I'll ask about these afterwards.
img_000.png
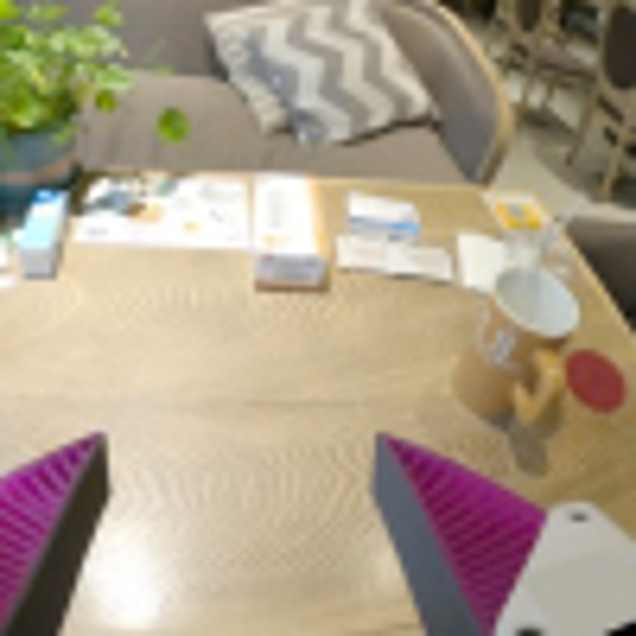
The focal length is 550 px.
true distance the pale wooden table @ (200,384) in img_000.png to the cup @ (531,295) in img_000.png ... 32.6 cm.
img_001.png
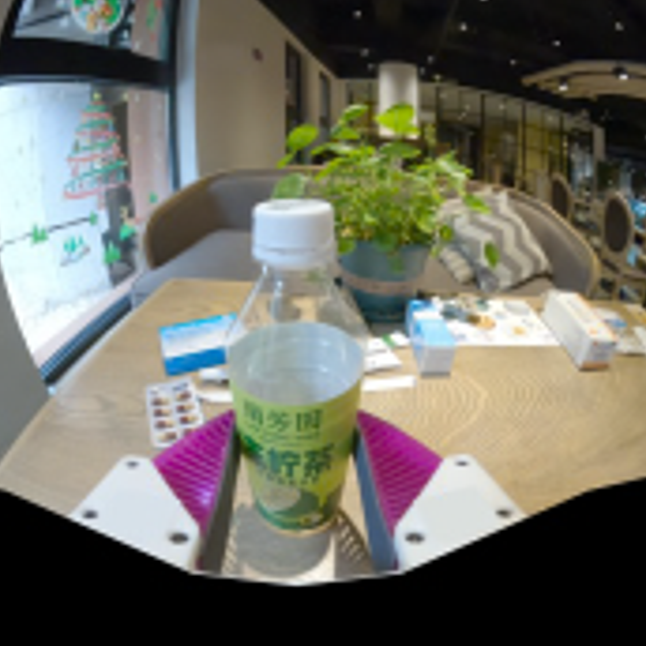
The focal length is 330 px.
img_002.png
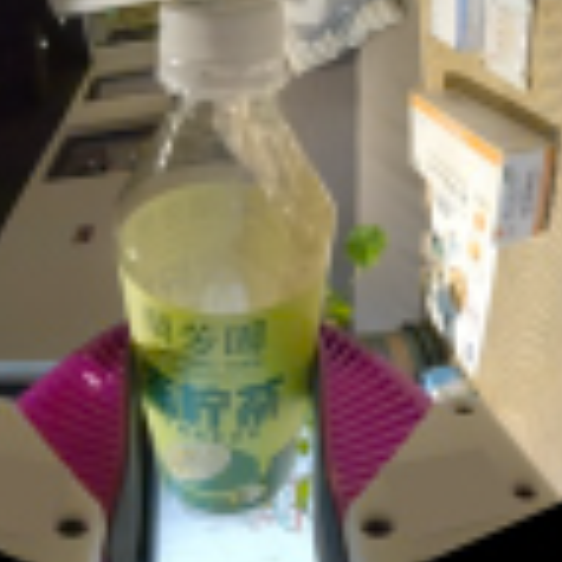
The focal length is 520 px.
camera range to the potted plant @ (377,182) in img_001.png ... 37.1 cm.
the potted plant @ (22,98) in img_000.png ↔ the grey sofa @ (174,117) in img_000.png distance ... 21.6 cm.
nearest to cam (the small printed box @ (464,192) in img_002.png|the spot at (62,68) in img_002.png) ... The small printed box @ (464,192) in img_002.png.
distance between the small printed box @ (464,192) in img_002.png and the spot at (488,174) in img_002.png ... 4.1 cm.
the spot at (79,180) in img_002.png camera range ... 357.0 cm.
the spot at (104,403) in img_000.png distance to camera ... 47.1 cm.
